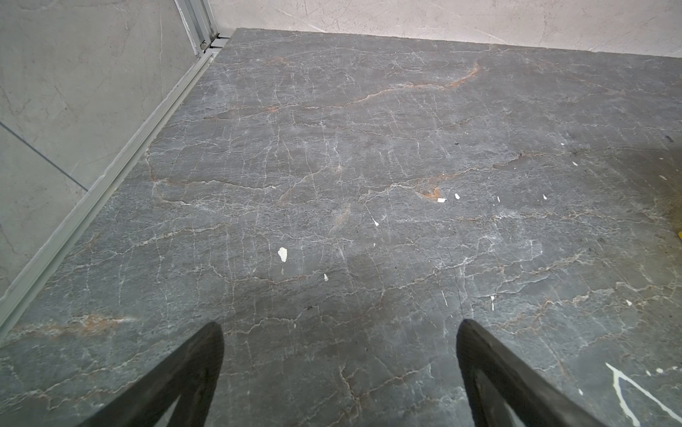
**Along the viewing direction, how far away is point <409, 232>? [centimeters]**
18.1 cm from the camera.

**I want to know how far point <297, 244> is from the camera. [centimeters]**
It's 17.5 cm away.

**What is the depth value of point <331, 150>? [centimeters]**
It's about 22.8 cm away.

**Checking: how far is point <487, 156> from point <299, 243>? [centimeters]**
My estimate is 18.9 cm.

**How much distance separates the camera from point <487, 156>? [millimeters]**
Roughly 226 mm.

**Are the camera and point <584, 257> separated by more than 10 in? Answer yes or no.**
No

